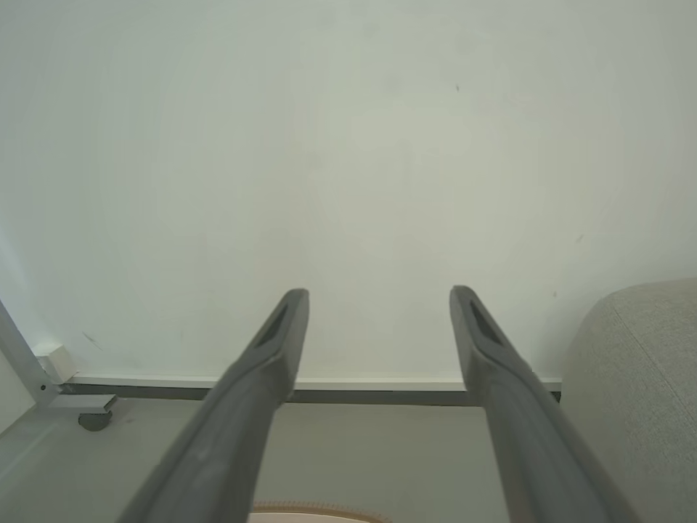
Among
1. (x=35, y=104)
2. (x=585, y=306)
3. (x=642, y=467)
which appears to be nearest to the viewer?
(x=642, y=467)

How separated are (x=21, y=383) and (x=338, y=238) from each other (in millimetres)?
773

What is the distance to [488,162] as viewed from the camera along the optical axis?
514 millimetres

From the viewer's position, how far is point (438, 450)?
61.6 cm

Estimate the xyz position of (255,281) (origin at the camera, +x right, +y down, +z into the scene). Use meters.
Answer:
(-0.174, 0.038, 0.701)

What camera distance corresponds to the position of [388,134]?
54.0 cm

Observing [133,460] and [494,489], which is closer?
[494,489]

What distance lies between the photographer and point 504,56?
18.19 inches

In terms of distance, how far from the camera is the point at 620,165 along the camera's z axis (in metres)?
0.465

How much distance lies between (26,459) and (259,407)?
1.066m

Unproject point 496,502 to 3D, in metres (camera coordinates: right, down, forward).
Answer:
(0.229, 0.375, 0.496)

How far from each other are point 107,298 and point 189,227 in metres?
0.292

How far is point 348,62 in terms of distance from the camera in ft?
1.707

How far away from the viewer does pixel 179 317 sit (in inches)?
30.88

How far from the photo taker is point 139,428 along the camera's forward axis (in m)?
0.826

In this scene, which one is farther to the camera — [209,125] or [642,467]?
[209,125]

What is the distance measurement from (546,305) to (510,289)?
7.0 cm

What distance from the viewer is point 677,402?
26.3 cm

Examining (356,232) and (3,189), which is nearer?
(356,232)

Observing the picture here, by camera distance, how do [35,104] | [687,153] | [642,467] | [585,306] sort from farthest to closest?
[35,104], [585,306], [687,153], [642,467]

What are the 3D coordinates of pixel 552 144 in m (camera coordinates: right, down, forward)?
(0.289, -0.168, 0.481)

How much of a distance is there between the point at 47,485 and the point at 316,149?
33.37 inches

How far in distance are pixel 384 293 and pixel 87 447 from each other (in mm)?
745
